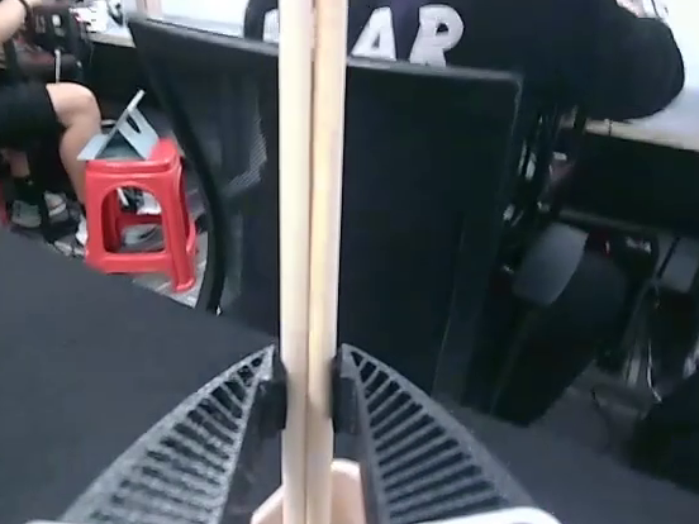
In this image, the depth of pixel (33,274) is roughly 56 centimetres.
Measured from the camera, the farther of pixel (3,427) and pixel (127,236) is pixel (127,236).
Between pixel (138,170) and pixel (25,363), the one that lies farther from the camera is pixel (138,170).
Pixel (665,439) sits 115 centimetres from the camera.
